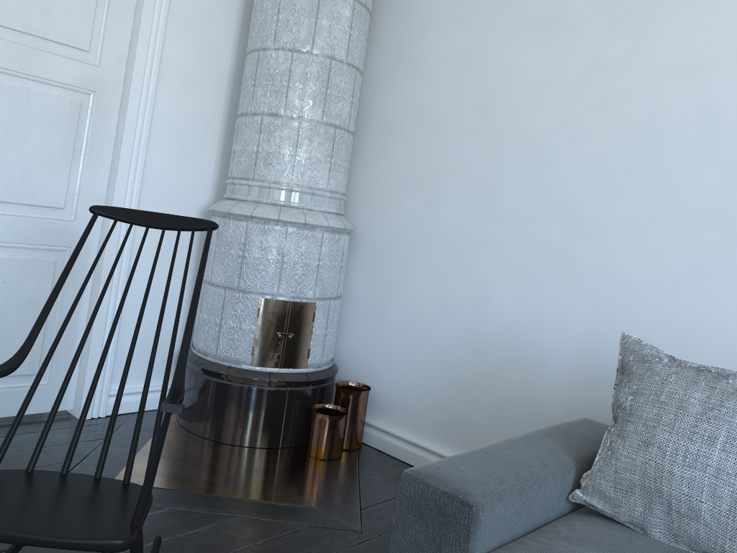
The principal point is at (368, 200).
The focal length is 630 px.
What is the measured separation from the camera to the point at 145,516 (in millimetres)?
1370

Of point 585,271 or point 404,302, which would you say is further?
point 404,302

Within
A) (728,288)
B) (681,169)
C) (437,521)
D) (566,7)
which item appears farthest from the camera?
(566,7)

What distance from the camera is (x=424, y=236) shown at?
3027 millimetres

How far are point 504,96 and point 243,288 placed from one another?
57.4 inches

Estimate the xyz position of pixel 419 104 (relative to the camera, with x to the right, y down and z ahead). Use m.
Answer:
(0.26, -0.48, 3.15)

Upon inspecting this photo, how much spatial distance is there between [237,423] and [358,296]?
85 centimetres

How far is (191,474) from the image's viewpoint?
2459 millimetres

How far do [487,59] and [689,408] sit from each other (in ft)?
5.83

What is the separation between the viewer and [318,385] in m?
2.99

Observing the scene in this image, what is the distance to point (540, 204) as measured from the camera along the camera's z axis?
8.65 feet

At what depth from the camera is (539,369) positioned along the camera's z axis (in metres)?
2.55

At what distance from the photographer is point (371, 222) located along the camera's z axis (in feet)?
10.7

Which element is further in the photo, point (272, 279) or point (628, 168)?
point (272, 279)

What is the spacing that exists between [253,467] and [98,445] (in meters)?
0.67

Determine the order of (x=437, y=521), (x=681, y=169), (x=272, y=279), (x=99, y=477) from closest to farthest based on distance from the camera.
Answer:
(x=437, y=521)
(x=99, y=477)
(x=681, y=169)
(x=272, y=279)

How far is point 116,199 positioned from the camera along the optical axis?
2925mm

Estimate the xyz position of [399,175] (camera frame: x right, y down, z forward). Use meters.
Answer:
(0.15, -0.13, 3.18)

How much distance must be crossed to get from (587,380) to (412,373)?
0.85 meters

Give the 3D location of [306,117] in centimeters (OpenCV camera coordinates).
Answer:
(-29, -39, 298)

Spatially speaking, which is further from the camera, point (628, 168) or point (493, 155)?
point (493, 155)

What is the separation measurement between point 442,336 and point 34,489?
181 centimetres

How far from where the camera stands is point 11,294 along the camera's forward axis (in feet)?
8.88
